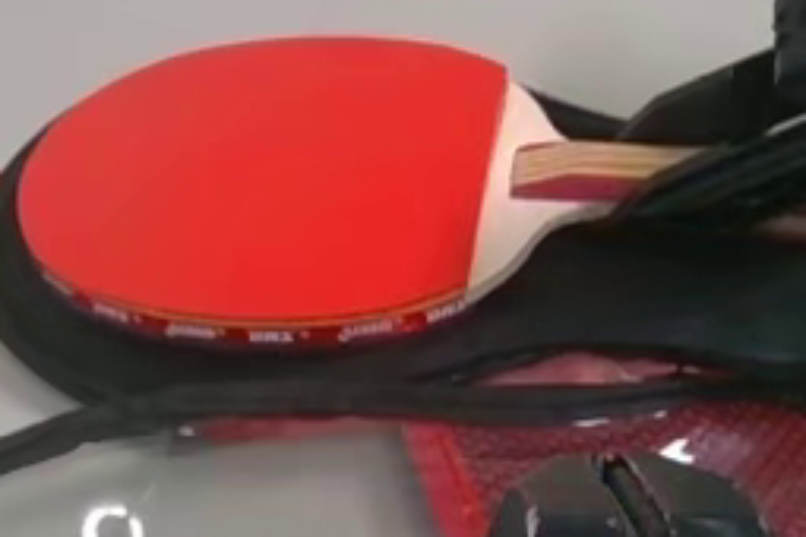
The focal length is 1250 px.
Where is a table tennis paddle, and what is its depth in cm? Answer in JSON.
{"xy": [317, 191], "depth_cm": 36.6}
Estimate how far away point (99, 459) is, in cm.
32.4
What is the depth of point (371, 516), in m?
0.305
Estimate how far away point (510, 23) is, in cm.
46.2
